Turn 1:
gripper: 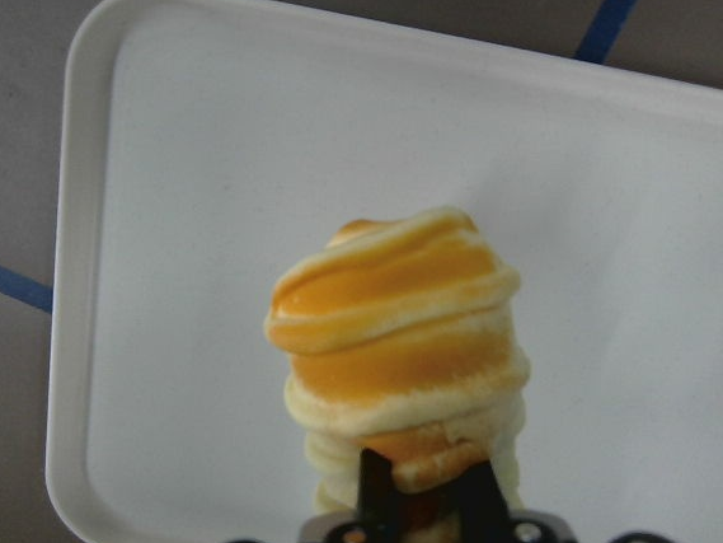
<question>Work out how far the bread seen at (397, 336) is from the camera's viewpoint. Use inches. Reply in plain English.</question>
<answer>Somewhere near 5.6 in.</answer>
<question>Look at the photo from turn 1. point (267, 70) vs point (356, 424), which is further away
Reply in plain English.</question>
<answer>Point (267, 70) is the more distant one.</answer>
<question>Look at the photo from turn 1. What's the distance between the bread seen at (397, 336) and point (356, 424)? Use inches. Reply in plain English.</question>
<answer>I get 0.9 in.</answer>
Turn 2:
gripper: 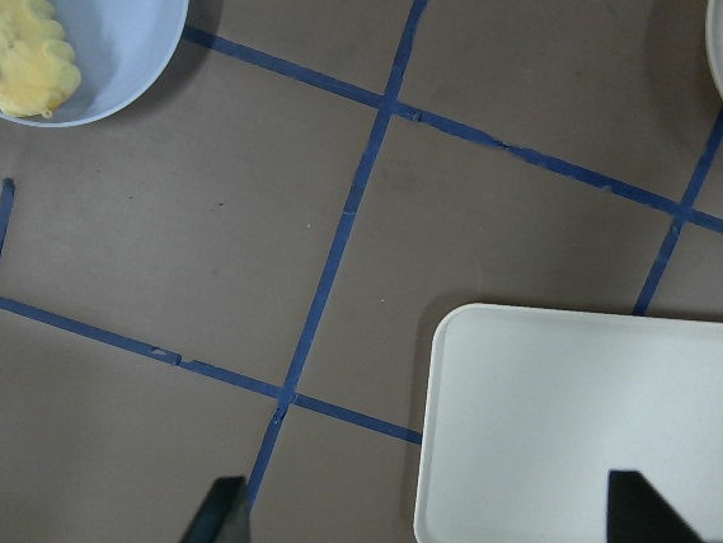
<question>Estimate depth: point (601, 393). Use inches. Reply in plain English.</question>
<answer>18.1 in.</answer>
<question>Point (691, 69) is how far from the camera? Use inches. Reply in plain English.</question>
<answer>Roughly 16.4 in from the viewpoint.</answer>
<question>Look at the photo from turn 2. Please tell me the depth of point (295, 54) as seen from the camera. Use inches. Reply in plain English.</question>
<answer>Somewhere near 16.7 in.</answer>
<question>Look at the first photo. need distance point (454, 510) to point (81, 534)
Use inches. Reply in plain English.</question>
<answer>About 7.1 in, straight-line.</answer>
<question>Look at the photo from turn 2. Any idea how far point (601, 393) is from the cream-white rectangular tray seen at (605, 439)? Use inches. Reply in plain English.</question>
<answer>Around 1.5 in.</answer>
